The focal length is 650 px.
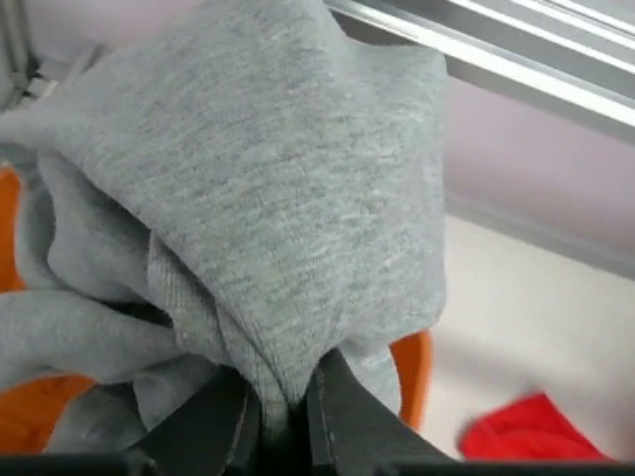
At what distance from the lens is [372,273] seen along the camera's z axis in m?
0.118

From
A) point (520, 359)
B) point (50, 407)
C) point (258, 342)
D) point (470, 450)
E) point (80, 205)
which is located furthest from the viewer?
point (520, 359)

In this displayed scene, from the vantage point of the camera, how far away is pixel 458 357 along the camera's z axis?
0.714 m

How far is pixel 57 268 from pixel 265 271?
0.063m

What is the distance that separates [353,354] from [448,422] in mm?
594

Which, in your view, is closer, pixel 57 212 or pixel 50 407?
pixel 57 212

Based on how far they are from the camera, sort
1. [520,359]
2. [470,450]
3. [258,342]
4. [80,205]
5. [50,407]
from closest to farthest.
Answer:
[258,342] < [80,205] < [50,407] < [470,450] < [520,359]

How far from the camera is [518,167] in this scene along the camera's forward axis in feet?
2.449

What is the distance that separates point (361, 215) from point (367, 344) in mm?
25

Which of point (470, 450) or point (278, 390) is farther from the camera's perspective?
point (470, 450)

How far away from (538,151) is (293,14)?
24.96 inches

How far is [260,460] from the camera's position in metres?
0.087

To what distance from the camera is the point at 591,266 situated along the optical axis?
816 mm

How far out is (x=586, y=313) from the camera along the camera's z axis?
782 mm

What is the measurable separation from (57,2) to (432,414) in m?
0.595

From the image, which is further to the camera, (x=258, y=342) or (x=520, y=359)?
(x=520, y=359)

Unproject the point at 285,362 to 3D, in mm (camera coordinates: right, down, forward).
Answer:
(-5, 21, 108)

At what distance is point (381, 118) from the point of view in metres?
0.126

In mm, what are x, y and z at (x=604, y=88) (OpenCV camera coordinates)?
(93, -48, 215)

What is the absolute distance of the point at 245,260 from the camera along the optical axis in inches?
4.30

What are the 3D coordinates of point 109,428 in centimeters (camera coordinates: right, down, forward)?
(-5.0, 4.6, 15.4)

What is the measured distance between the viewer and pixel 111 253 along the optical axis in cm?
13.3
